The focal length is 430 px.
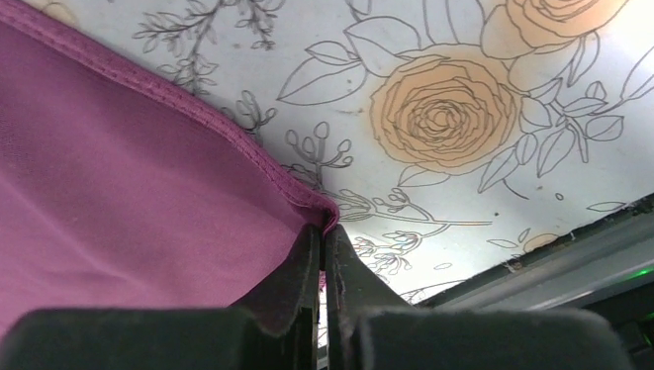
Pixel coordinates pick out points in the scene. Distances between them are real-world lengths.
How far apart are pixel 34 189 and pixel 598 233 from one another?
0.20 m

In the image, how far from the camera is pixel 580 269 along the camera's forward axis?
162 mm

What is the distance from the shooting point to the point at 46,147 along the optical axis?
0.14 meters

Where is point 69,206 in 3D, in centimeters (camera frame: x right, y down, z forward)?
(-9.9, 0.8, 16.3)

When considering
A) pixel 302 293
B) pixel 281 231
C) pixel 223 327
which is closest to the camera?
pixel 223 327

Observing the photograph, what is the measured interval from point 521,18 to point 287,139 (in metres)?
0.07

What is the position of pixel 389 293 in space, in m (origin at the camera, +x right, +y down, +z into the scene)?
(0.013, 0.022, 0.088)

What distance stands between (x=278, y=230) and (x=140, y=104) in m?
0.06

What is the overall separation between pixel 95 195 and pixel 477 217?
13.6 cm

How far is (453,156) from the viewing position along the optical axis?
0.410ft

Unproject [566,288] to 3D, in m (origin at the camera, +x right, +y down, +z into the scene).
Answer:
(0.092, 0.040, 0.165)

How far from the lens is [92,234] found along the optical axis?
17.4 centimetres

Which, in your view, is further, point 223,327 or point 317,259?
point 317,259

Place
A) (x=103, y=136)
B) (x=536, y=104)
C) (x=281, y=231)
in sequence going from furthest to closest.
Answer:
(x=281, y=231) > (x=103, y=136) > (x=536, y=104)

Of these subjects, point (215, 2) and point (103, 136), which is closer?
point (215, 2)

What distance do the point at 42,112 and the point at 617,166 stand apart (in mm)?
172

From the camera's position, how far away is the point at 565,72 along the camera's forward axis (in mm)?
102

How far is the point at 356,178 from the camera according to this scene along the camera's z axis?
0.14m

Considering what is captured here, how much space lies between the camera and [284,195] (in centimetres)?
14.1

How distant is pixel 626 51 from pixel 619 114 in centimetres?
1.8

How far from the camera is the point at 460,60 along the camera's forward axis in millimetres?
104

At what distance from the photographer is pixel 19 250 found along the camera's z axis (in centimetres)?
19.3

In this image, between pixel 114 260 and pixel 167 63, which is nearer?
pixel 167 63
